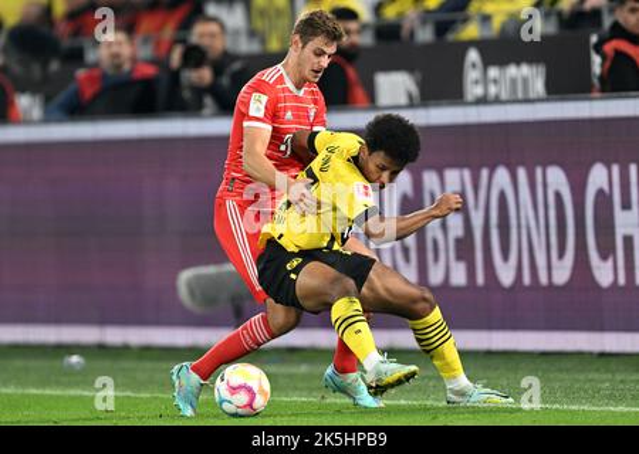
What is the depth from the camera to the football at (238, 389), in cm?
1065.6
